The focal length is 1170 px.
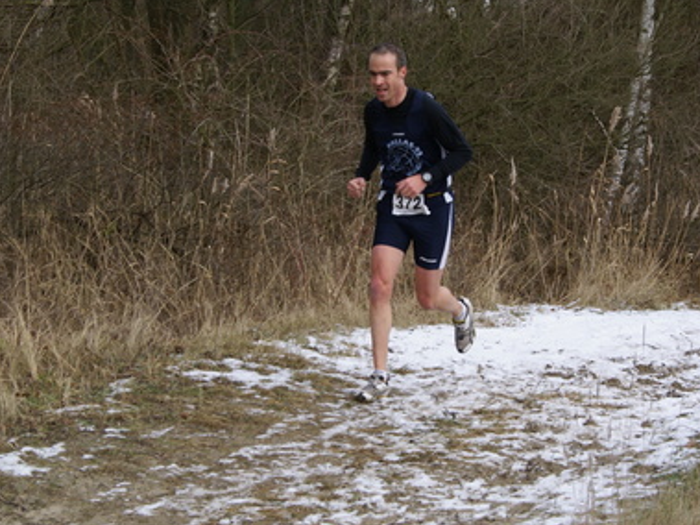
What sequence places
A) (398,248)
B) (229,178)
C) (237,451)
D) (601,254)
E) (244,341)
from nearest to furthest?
(237,451) < (398,248) < (244,341) < (229,178) < (601,254)

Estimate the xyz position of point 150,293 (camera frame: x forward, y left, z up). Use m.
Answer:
(8.04, 1.36, -0.21)

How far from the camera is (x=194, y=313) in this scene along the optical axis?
27.0 feet

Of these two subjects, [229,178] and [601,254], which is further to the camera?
[601,254]

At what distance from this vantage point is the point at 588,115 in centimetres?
1363

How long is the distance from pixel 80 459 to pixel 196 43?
7767 mm

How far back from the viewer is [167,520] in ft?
14.7

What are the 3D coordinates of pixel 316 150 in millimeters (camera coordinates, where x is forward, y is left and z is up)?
(11059, 313, 1054)

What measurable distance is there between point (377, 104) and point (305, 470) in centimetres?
222

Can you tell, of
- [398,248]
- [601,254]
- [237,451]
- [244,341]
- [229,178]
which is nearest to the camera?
[237,451]

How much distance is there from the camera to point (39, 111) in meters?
9.23

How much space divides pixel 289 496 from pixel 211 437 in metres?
0.97

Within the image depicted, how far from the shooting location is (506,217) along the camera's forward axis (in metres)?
13.8

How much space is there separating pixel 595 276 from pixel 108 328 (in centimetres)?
569

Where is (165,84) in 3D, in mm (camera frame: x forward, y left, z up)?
(10683, 1677, 1620)

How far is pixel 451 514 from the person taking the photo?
4581 millimetres

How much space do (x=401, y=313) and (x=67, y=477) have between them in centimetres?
469

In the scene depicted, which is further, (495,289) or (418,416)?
(495,289)

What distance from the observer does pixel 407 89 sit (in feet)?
21.0

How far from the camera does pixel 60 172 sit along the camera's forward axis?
8.68 m

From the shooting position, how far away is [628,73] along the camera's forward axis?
13571mm

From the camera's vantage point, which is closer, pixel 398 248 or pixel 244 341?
pixel 398 248

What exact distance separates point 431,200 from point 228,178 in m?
3.41
